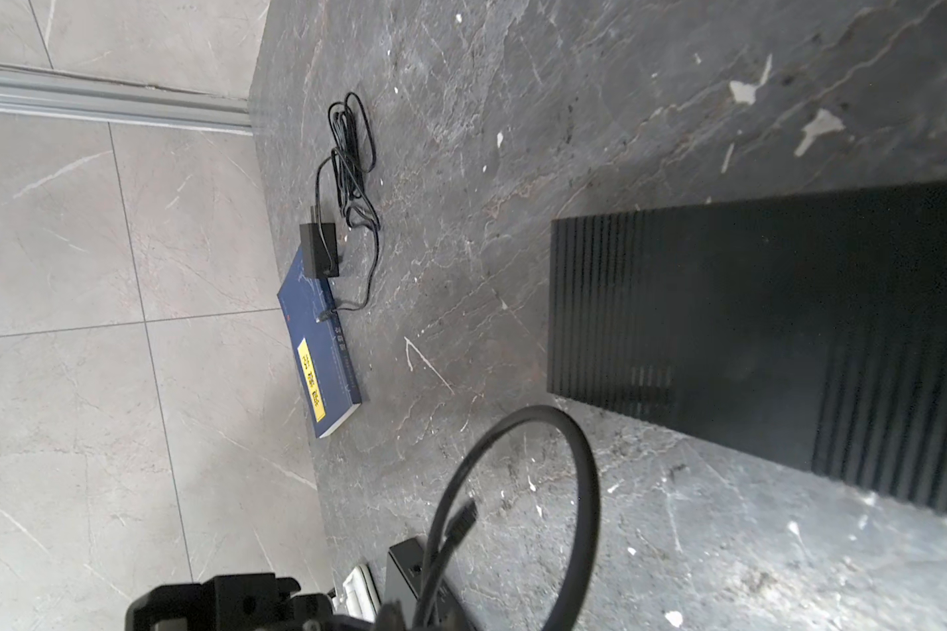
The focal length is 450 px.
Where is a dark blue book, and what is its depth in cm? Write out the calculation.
Pixel: (306, 299)
Edge pixels: (294, 258), (340, 424)
Size in pixels = √((340 − 294)² + (424 − 258)²) = 172 px
Physical size ≈ 19.0 cm
Distance = focal length × physical size ÷ size in pixels = 450 × 19.0 ÷ 172 = 49.7 cm
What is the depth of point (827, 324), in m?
0.106
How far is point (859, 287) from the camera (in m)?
0.101
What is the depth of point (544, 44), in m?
0.193
